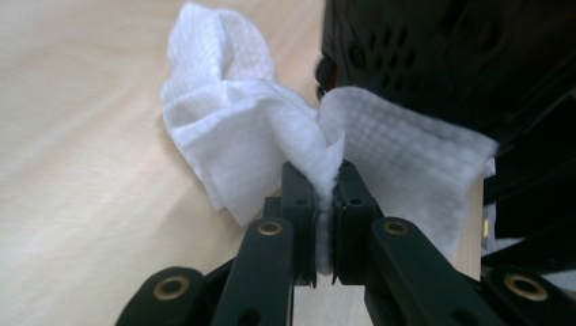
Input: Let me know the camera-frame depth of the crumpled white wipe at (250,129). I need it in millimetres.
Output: 97 millimetres
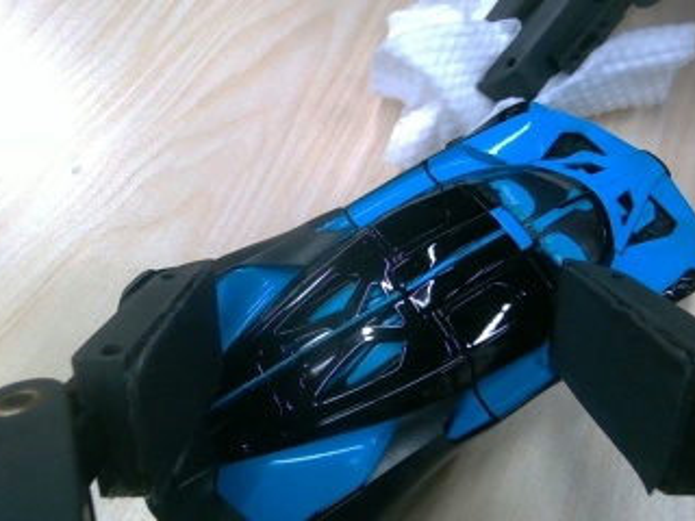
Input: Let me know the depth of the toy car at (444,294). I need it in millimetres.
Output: 97 millimetres
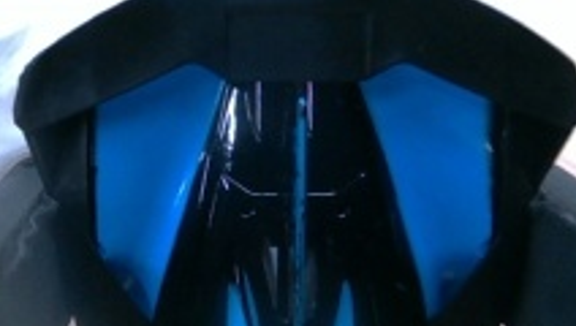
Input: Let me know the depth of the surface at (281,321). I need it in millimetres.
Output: 78 millimetres
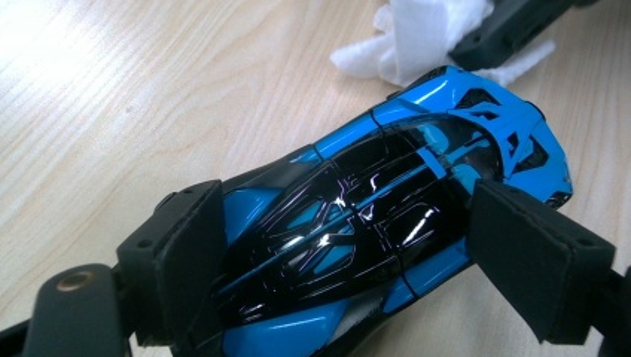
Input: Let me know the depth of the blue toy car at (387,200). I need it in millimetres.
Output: 96 millimetres
